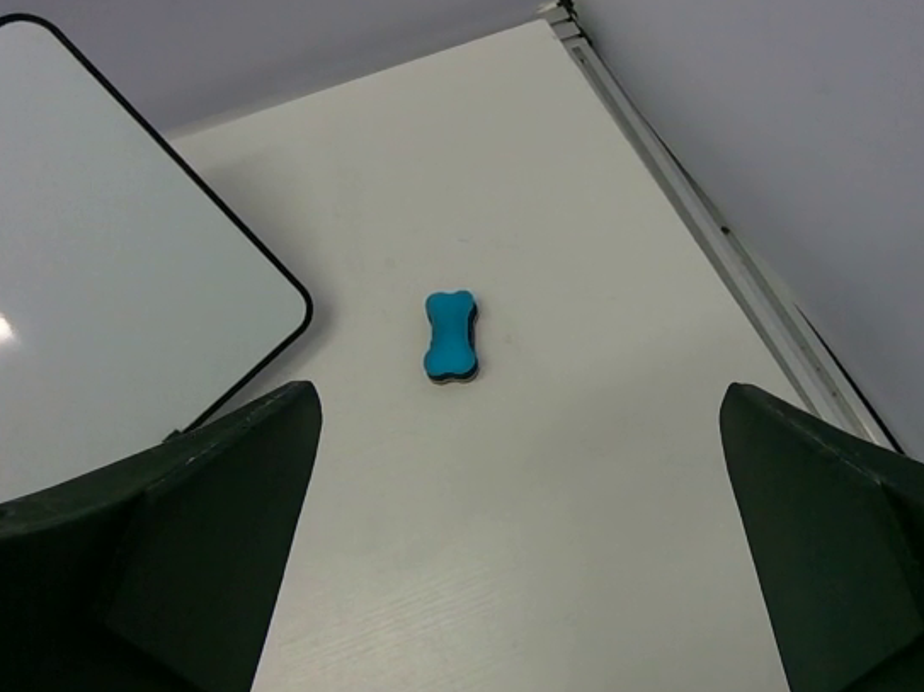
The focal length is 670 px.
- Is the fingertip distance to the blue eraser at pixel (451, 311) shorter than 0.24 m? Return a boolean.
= false
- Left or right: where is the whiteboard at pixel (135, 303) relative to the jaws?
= left
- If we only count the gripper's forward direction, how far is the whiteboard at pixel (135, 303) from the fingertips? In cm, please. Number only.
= 20.0
